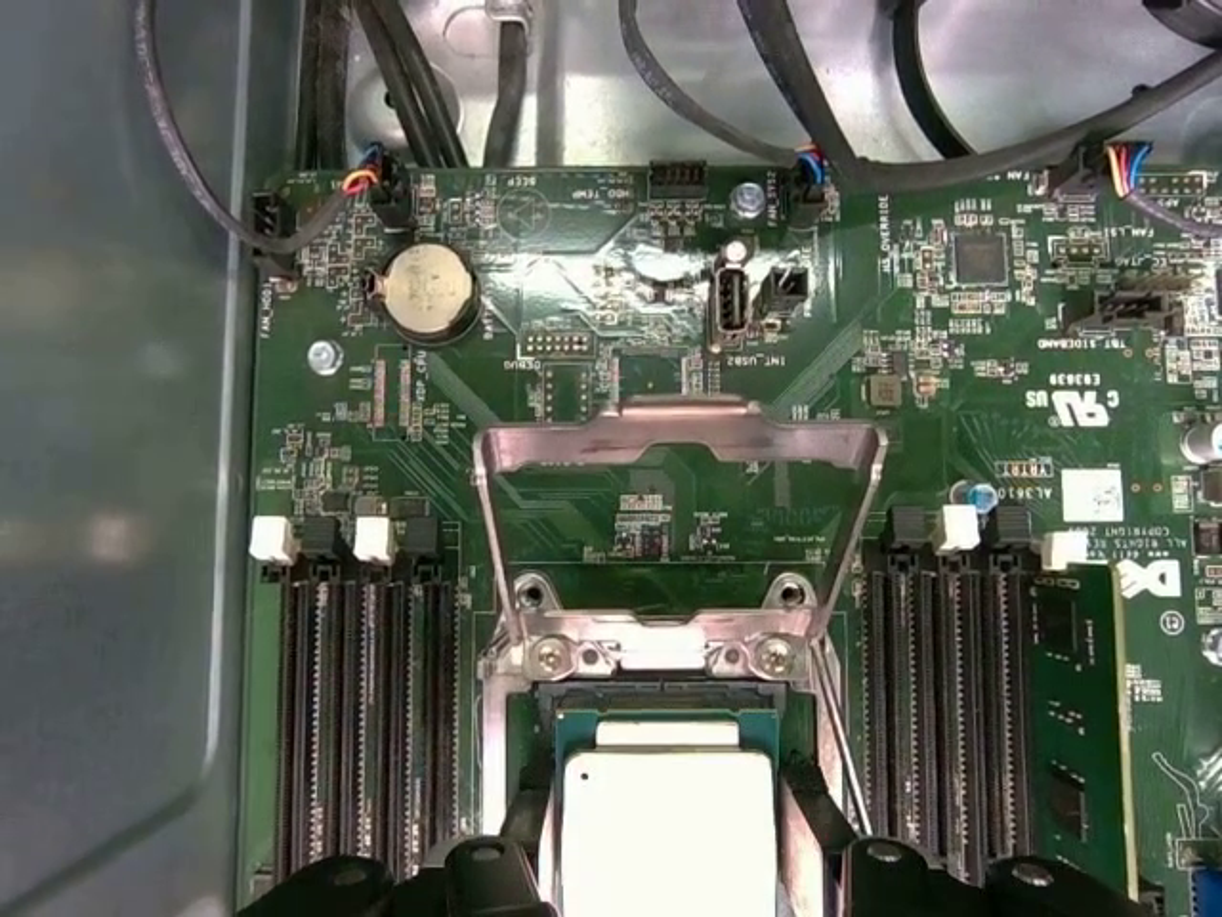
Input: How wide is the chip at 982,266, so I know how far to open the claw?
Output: Approx. 12 millimetres
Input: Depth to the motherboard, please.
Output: Approx. 167 millimetres
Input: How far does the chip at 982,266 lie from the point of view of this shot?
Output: Approx. 167 millimetres
